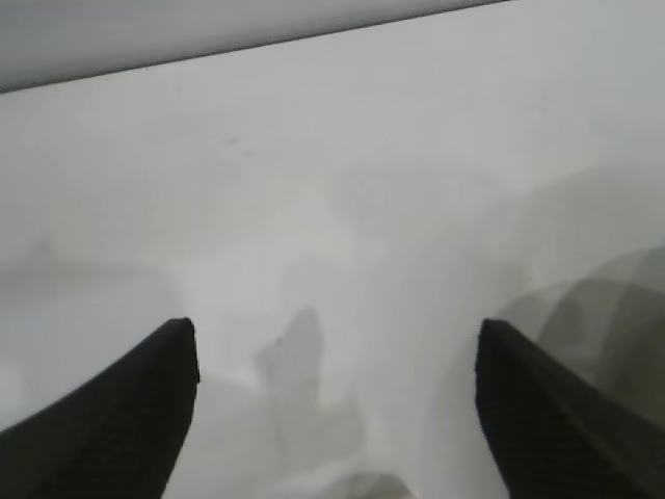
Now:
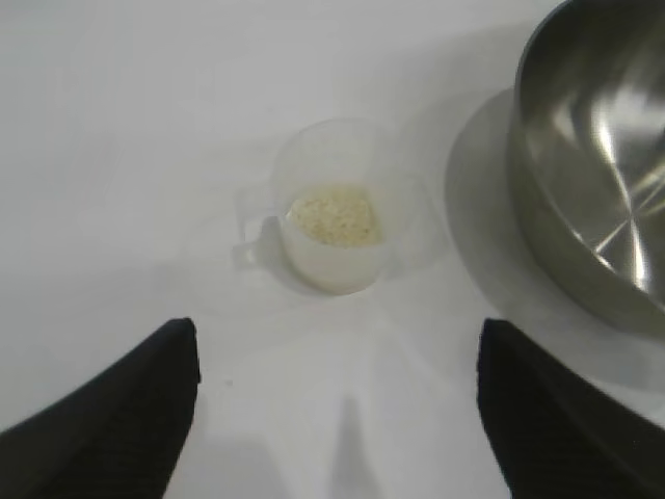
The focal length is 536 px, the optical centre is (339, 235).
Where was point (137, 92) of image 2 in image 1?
[90, 325]
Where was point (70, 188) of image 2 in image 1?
out of view
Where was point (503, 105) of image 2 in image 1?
[576, 297]
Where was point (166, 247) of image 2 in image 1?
out of view
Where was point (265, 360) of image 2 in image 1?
out of view
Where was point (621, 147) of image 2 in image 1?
out of view
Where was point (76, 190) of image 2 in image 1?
out of view
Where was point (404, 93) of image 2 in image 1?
[462, 287]
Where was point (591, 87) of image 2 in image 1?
out of view
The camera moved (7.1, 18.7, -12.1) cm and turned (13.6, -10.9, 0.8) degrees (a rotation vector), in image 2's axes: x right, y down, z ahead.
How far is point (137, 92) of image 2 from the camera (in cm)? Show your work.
Match in image 1: (90, 325)
Lens distortion: small
Without the rotation = (90, 325) rotated by (-13.6, 10.9, -0.8) degrees = (195, 456)
Shift in y = 456 - 92 = 364 px
Pixels from centre = 456 - 235 = 221 px
Depth = (focal length * move down - pixels from centre * move ahead) / shift = (536 * 18.7 - 221 * (-12.1)) / 364 = (10023.2 - (-2674.1)) / 364 = 12697.3 / 364 = 34.9 cm
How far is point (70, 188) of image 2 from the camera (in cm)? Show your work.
Match in image 1: out of view, so can't triangulate
Estimated depth ≈ 31.4 cm
